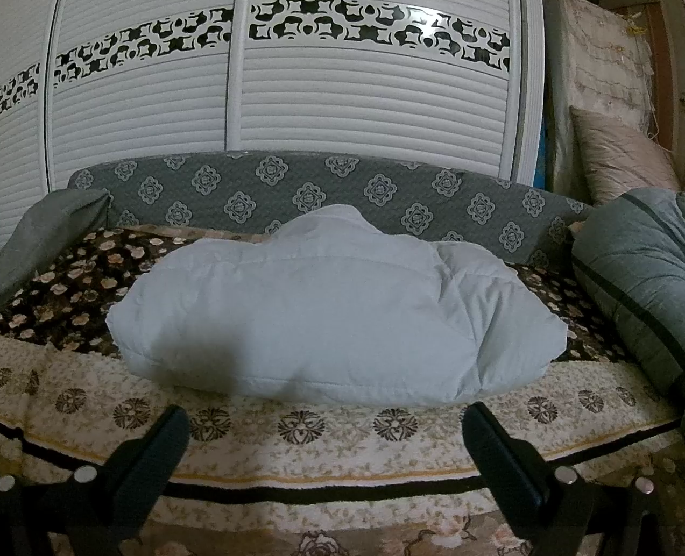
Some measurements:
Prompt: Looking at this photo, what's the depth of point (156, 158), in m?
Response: 0.791 metres

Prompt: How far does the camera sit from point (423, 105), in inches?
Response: 38.3 inches

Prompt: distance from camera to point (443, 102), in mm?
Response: 968 millimetres

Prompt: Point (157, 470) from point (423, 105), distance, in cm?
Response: 115.2 centimetres

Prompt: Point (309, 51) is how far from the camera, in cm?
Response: 88.7 centimetres

